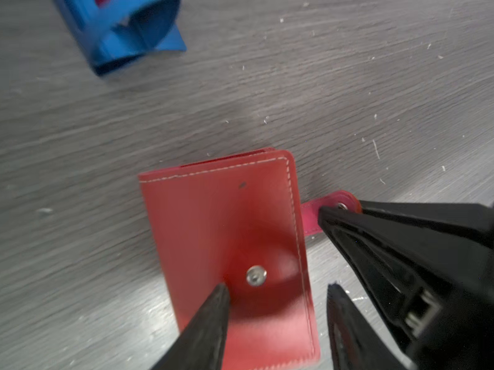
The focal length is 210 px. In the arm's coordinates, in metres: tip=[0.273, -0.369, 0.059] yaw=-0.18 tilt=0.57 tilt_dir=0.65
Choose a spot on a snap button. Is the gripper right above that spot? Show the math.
Snap button: pixel (256, 276)
Going straight down, the gripper lands at: (271, 300)
Error right in the picture ≈ -0.006 m
Error up in the picture ≈ 0.011 m
Picture right, in the arm's axes = (cos(yaw), sin(yaw)) = (cos(-0.18), sin(-0.18)) = (0.984, -0.179)
Picture up, in the arm's axes = (-sin(yaw), cos(yaw)) = (0.179, 0.984)
Move = error right * picture right + error up * picture up = -0.006 * (0.984, -0.179) + 0.011 * (0.179, 0.984) = (-0.004, 0.012) m
Target = tip + move = (0.273, -0.369) + (-0.004, 0.012) = (0.269, -0.357) m
Length of the move = sqrt((-0.004)^2 + 0.012^2) = 0.013 m
Lined up (within 0.02 m)? 0.013 < 0.02, so yes
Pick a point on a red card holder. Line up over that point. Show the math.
Red card holder: pixel (215, 220)
Going straight down, the gripper lands at: (271, 300)
Error right in the picture ≈ -0.023 m
Error up in the picture ≈ 0.036 m
Picture right, in the arm's axes = (cos(yaw), sin(yaw)) = (cos(-0.18), sin(-0.18)) = (0.984, -0.179)
Picture up, in the arm's axes = (-sin(yaw), cos(yaw)) = (0.179, 0.984)
Move = error right * picture right + error up * picture up = -0.023 * (0.984, -0.179) + 0.036 * (0.179, 0.984) = (-0.016, 0.040) m
Target = tip + move = (0.273, -0.369) + (-0.016, 0.040) = (0.257, -0.329) m
Length of the move = sqrt((-0.016)^2 + 0.040^2) = 0.043 m
Lined up before the move (within 0.02 m)? 0.043 >= 0.02, so no
